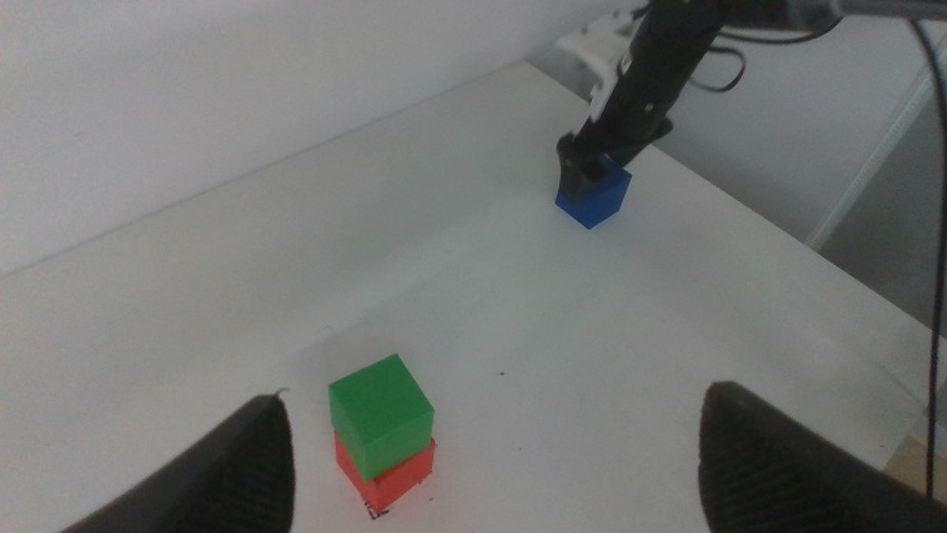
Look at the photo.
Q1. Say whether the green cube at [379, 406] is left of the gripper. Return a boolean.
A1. True

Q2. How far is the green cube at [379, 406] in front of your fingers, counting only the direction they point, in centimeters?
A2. 27.2

